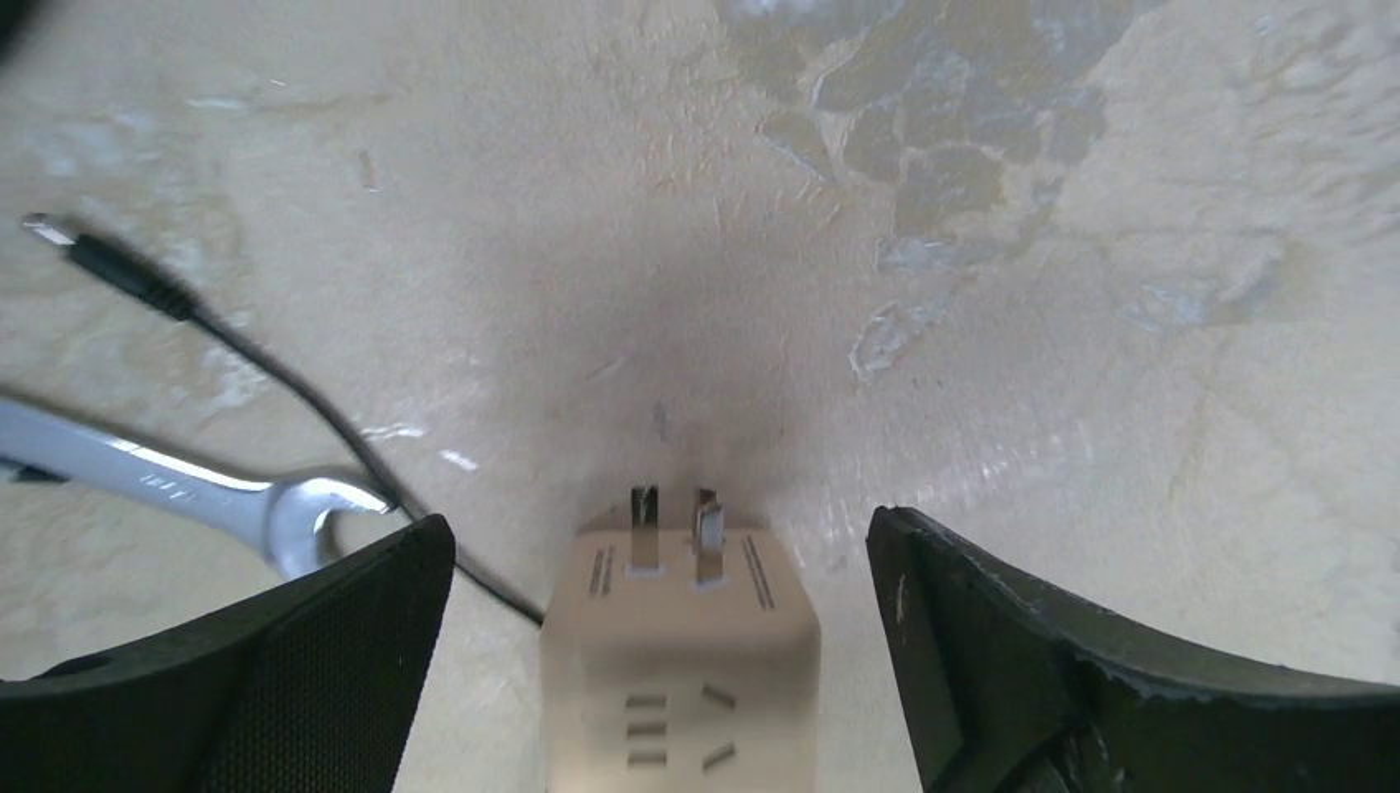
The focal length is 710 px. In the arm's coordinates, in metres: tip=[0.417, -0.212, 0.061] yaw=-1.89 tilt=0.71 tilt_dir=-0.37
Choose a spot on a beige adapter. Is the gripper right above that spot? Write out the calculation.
Beige adapter: pixel (682, 635)
Spot straight below the gripper: (671, 474)
Error right in the picture ≈ 0.002 m
Error up in the picture ≈ -0.018 m
Picture right, in the arm's axes = (cos(yaw), sin(yaw)) = (cos(-1.89), sin(-1.89)) = (-0.314, -0.949)
Picture up, in the arm's axes = (-sin(yaw), cos(yaw)) = (0.949, -0.314)
Move = error right × picture right + error up × picture up = 0.002 × (-0.314, -0.949) + (-0.018) × (0.949, -0.314) = (-0.018, 0.004) m
Goal = tip + move = (0.417, -0.212) + (-0.018, 0.004) = (0.399, -0.208) m
Length of the move = √((-0.018)² + 0.004²) = 0.018 m
Lined up (within 0.02 m)? 0.018 < 0.02, so yes
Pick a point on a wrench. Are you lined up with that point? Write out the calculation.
Wrench: pixel (269, 512)
Spot straight below the gripper: (671, 474)
Error right in the picture ≈ -0.100 m
Error up in the picture ≈ -0.009 m
Picture right, in the arm's axes = (cos(yaw), sin(yaw)) = (cos(-1.89), sin(-1.89)) = (-0.314, -0.949)
Picture up, in the arm's axes = (-sin(yaw), cos(yaw)) = (0.949, -0.314)
Move = error right × picture right + error up × picture up = -0.100 × (-0.314, -0.949) + (-0.009) × (0.949, -0.314) = (0.023, 0.098) m
Goal = tip + move = (0.417, -0.212) + (0.023, 0.098) = (0.440, -0.114) m
Length of the move = √(0.023² + 0.098²) = 0.101 m
Lined up (within 0.02 m)? 0.101 ≥ 0.02, so no
